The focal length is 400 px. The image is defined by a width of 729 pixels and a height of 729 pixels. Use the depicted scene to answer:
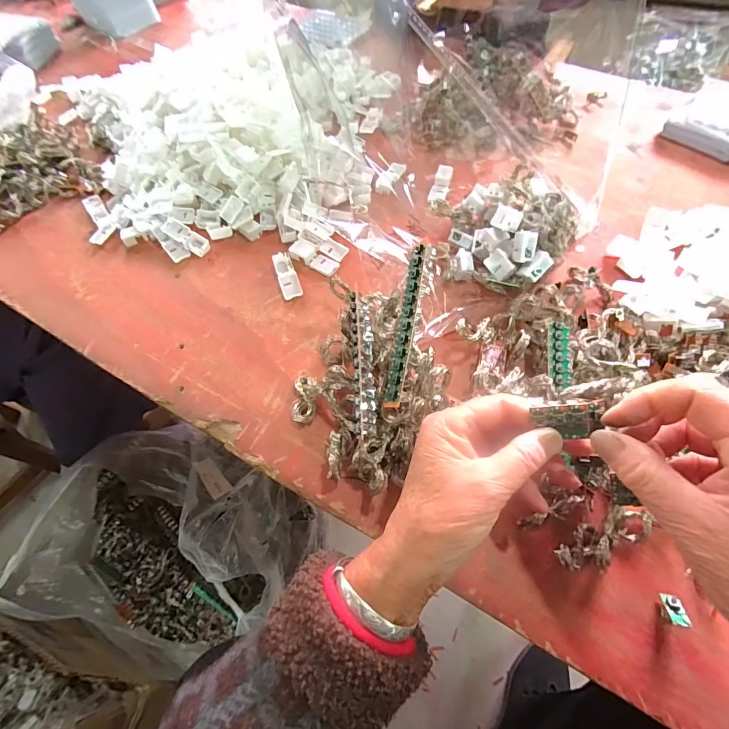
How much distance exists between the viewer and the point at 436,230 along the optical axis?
44.9cm

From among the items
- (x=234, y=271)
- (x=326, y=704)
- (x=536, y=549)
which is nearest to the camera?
(x=326, y=704)

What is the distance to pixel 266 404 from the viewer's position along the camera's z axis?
1.139 ft

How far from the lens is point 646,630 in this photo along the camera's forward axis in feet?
0.843

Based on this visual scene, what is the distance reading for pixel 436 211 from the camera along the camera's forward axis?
0.421m

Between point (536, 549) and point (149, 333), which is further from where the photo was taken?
point (149, 333)

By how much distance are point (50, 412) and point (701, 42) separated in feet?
5.481

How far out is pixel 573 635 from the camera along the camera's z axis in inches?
10.12

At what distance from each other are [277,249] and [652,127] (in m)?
0.500

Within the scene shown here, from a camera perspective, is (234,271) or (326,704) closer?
(326,704)

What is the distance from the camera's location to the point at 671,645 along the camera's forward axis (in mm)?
253

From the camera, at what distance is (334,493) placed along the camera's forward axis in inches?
12.12

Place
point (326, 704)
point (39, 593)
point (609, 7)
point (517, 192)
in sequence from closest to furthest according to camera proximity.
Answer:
point (326, 704) → point (517, 192) → point (39, 593) → point (609, 7)

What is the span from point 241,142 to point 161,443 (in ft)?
1.726

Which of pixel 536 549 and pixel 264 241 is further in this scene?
pixel 264 241

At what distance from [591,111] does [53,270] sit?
0.710 meters

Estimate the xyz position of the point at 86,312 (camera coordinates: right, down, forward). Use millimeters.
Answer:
(-287, -53, 410)

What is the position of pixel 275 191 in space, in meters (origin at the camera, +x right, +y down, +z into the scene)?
(-0.103, -0.200, 0.459)

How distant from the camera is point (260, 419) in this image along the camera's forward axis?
34.1cm

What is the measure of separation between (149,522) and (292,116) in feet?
2.309

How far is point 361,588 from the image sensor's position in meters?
0.218

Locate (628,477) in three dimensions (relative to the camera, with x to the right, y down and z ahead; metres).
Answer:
(0.132, 0.056, 0.198)

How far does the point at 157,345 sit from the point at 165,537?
46.3 centimetres
